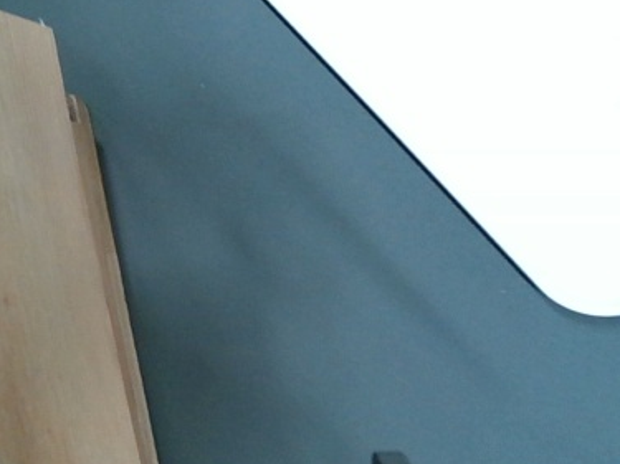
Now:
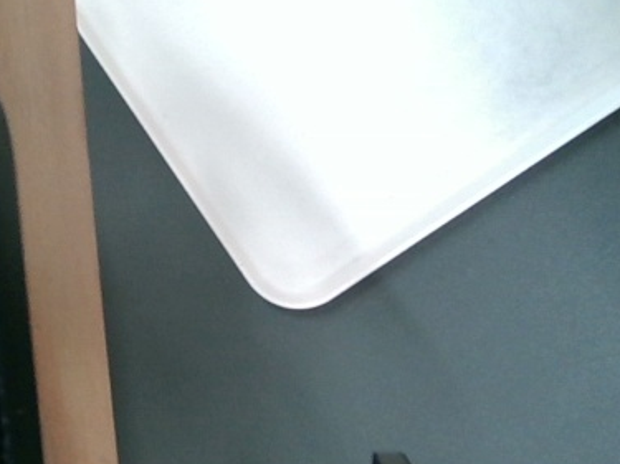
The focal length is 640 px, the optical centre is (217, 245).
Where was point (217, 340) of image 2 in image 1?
[498, 360]
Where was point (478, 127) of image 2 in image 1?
out of view
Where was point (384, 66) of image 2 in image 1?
out of view
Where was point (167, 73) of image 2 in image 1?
[405, 57]
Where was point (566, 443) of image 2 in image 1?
out of view
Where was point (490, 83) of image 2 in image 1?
out of view
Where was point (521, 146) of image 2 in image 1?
out of view
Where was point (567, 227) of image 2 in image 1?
out of view
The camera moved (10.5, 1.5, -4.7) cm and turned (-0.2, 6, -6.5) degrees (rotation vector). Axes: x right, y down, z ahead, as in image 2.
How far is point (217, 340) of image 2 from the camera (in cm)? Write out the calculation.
Match in image 1: (498, 360)
Lens distortion: small
Without the rotation = (498, 360) rotated by (0.2, -6, 6.5) degrees = (407, 380)
Disparity in x = 407 − 217 = 190 px
Pixels from centre = 407 − 217 = 190 px
Depth = (focal length × move right − pixels from centre × move ahead) / disparity = (640 × 10.5 − 190 × (-4.7)) / 190 = (6720 − (-893)) / 190 = 7613 / 190 = 40.1 cm
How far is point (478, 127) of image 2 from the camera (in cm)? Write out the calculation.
Match in image 1: out of view, so can't triangulate
Depth ≈ 33.9 cm
